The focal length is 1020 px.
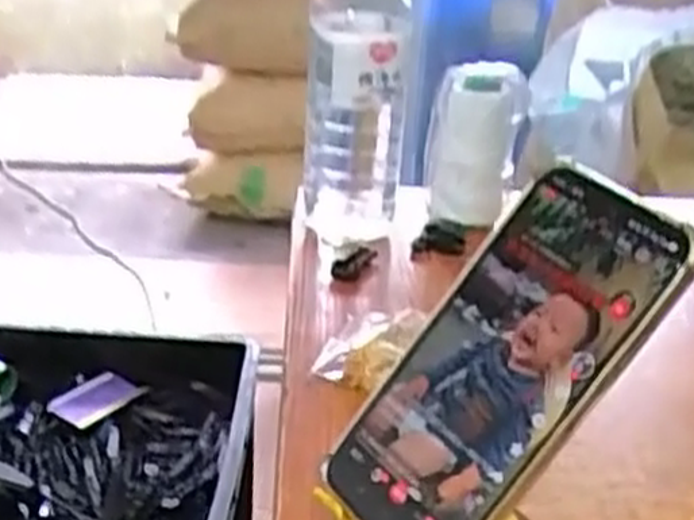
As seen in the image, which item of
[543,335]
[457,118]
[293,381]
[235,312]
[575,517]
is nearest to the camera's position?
[543,335]

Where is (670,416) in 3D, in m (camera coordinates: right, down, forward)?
(0.177, 0.086, 0.560)

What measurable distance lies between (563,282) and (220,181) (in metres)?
1.888

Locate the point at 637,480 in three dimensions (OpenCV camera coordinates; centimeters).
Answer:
(14.6, 11.0, 50.8)

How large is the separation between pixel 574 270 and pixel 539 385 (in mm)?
48

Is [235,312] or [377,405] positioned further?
[235,312]

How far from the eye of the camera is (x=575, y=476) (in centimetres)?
50.5

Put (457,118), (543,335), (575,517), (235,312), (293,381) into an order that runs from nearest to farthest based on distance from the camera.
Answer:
(543,335) → (575,517) → (293,381) → (457,118) → (235,312)

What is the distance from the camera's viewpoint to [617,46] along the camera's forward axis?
1.294 meters

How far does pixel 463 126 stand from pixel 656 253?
41.0cm

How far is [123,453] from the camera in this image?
1.062m

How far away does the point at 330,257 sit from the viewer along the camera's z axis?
71.6 cm

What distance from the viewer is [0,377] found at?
1.123 m

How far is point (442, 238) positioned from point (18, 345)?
25.63 inches

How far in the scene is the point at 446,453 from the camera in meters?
0.402

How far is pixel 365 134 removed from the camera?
28.28 inches

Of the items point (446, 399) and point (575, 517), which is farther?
point (575, 517)

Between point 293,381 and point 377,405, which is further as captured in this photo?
point 293,381

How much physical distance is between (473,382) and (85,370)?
869mm

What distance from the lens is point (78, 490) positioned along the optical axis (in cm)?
100.9

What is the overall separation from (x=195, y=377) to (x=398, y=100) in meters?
0.533

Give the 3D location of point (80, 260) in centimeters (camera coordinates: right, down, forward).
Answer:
(-54.1, 0.1, 206.2)

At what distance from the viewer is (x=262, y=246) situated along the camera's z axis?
7.119 ft
